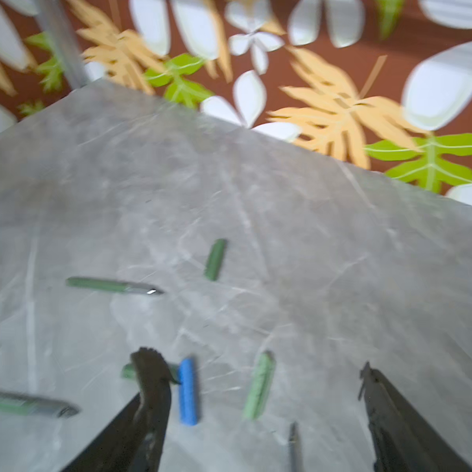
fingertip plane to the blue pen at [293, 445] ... 7.9 cm.
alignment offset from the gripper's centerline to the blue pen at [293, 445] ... 2.8 cm right; 19.5 cm down.
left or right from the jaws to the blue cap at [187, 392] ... Left.
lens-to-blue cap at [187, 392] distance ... 26.7 cm.
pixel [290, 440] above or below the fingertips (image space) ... Below.
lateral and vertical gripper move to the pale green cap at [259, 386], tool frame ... 0.5 cm left; 17.2 cm down.
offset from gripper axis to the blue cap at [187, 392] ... 7.7 cm left; 16.5 cm down.
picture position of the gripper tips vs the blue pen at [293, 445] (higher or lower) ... Higher.
